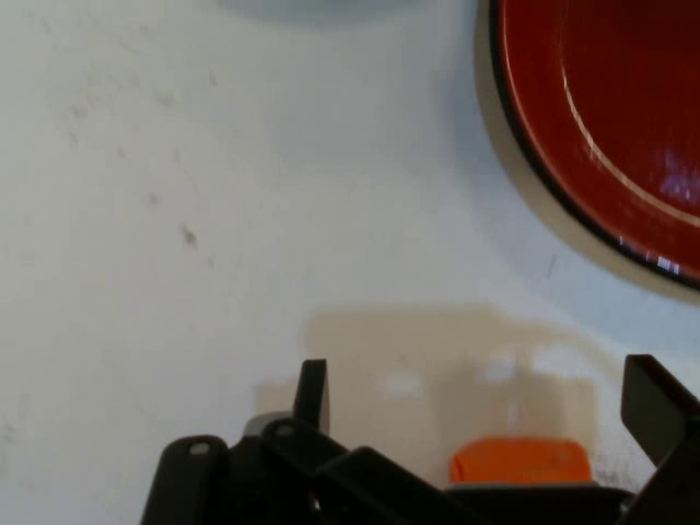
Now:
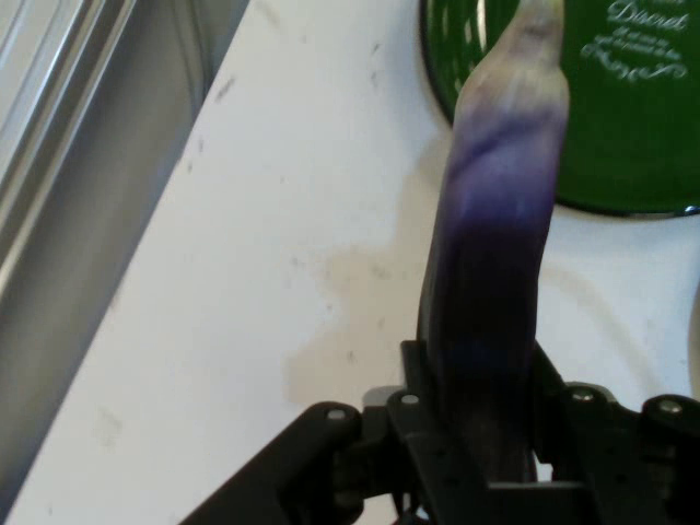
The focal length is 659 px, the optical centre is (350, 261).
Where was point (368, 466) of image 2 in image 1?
moved
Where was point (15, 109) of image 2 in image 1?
out of view
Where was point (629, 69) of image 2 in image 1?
out of view
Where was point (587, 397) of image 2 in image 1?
on the gripper
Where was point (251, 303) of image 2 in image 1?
[39, 173]
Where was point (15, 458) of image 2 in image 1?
out of view
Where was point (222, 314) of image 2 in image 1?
[12, 193]
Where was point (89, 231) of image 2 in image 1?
out of view
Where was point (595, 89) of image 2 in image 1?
out of view
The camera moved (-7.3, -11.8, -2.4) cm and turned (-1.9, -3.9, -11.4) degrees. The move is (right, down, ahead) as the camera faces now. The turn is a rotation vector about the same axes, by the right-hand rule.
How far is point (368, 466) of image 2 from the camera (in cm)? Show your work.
Match in image 1: it moved, so can't triangulate
Depth by eye ≈ 13.3 cm
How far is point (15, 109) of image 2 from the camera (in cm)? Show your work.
Match in image 1: out of view, so can't triangulate
Depth by eye ≈ 43.7 cm
